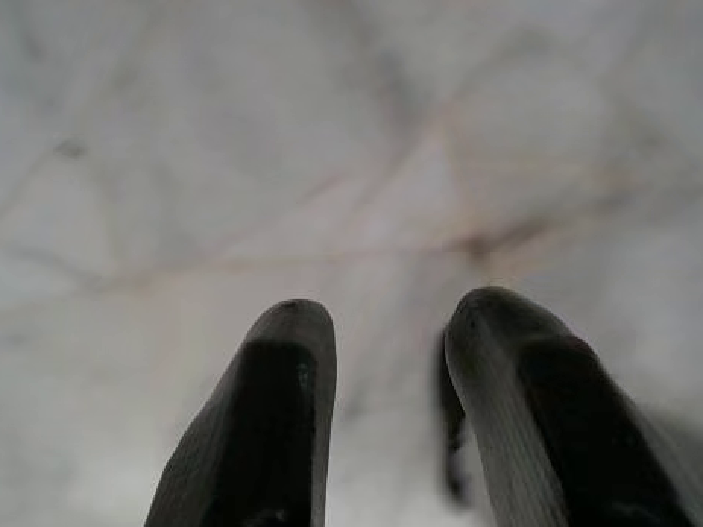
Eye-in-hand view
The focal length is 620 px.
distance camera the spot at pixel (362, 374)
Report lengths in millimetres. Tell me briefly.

The spot at pixel (362, 374) lies at roughly 661 mm from the camera.

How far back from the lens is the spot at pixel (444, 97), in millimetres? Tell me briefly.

The spot at pixel (444, 97) has a depth from the camera of 688 mm.

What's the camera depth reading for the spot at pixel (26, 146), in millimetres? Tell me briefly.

The estimated depth of the spot at pixel (26, 146) from the camera is 731 mm.

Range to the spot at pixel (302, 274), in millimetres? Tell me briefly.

From the lens, the spot at pixel (302, 274) is about 676 mm away.

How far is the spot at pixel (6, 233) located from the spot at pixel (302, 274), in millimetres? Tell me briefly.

From the spot at pixel (6, 233) to the spot at pixel (302, 274) it is 360 mm.

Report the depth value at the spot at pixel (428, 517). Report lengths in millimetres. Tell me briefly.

The estimated depth of the spot at pixel (428, 517) from the camera is 649 mm.

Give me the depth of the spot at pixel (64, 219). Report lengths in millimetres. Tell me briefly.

The range from the camera to the spot at pixel (64, 219) is 720 mm.

